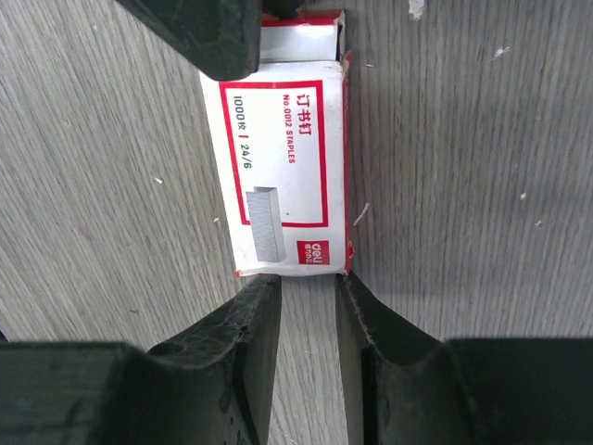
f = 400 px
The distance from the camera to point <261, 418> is 0.095 m.
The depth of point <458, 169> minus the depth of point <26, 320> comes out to -0.071 m.
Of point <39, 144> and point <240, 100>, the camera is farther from point <39, 144>.
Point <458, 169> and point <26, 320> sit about 0.198 m from each other.
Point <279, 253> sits 0.125 m from the camera.
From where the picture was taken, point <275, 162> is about 0.109 m away.
